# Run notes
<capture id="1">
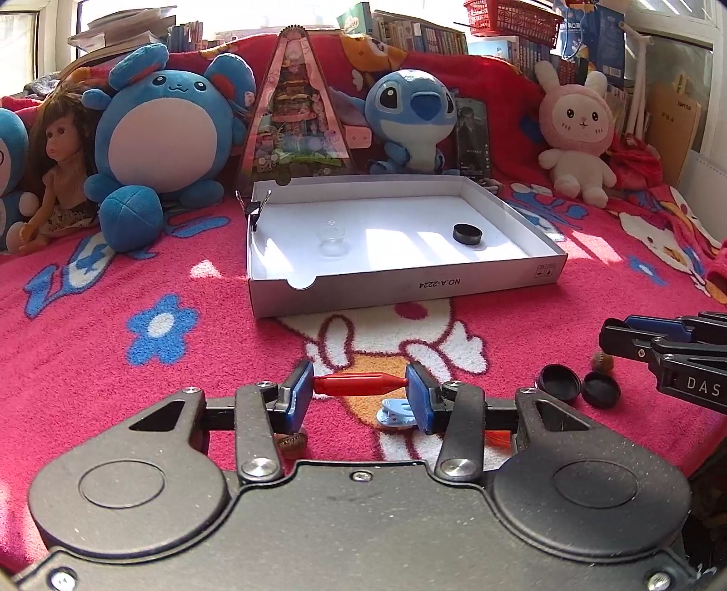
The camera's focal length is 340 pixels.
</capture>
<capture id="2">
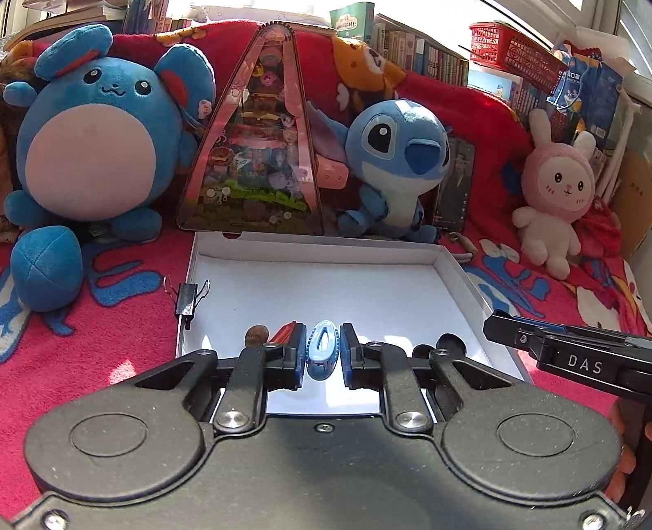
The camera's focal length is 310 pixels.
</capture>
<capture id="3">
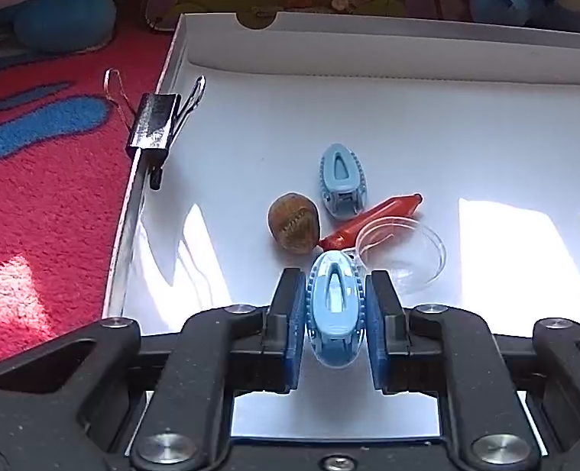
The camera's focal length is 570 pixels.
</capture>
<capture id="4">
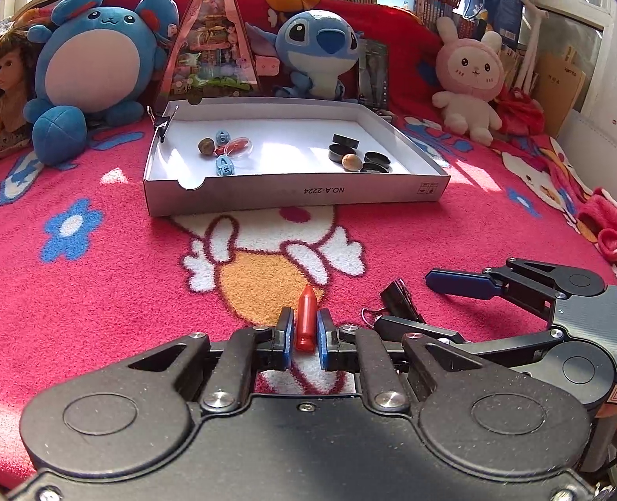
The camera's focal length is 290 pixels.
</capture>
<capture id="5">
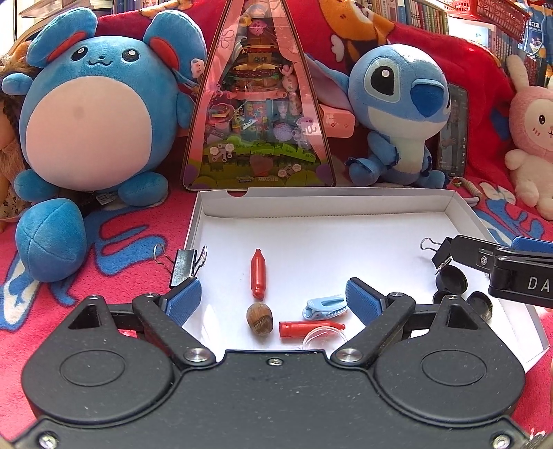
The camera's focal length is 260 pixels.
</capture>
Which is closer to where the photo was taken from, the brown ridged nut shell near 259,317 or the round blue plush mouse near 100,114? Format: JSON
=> {"answer": "brown ridged nut shell"}
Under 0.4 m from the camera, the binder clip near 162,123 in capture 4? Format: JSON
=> {"answer": true}
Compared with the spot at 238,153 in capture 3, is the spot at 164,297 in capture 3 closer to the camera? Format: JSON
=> {"answer": true}
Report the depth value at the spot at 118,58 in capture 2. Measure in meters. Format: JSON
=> {"answer_m": 0.218}
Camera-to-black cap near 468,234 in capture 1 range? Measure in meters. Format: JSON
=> {"answer_m": 0.365}
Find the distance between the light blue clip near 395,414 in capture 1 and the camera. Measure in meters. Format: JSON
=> {"answer_m": 0.176}
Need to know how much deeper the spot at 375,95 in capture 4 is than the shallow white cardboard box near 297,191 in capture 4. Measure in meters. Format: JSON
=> {"answer_m": 0.293}
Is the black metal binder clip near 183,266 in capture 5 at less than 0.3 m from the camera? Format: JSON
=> {"answer": true}
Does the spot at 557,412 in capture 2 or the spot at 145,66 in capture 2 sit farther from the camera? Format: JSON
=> {"answer": "spot at 145,66 in capture 2"}
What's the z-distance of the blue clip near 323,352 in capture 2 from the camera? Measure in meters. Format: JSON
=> {"answer_m": 0.129}
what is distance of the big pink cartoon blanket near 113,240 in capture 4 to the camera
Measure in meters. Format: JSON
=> {"answer_m": 0.190}
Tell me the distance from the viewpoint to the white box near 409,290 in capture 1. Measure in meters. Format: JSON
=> {"answer_m": 0.268}
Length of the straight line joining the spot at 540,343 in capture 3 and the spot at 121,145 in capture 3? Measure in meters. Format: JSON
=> {"answer_m": 0.201}
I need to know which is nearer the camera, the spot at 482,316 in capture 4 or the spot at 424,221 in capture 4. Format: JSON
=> {"answer": "spot at 482,316 in capture 4"}
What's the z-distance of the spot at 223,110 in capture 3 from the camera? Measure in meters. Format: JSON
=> {"answer_m": 0.261}
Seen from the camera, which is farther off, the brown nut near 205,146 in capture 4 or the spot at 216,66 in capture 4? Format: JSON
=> {"answer": "spot at 216,66 in capture 4"}
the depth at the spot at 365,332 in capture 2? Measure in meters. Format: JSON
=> {"answer_m": 0.285}
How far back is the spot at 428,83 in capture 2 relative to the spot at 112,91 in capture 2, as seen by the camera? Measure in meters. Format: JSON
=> {"answer_m": 0.210}
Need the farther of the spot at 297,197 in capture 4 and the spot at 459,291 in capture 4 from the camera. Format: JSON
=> {"answer": "spot at 297,197 in capture 4"}
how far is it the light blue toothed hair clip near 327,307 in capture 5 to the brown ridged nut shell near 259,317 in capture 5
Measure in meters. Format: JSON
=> {"answer_m": 0.048}
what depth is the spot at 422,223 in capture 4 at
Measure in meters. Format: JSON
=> {"answer_m": 0.276}
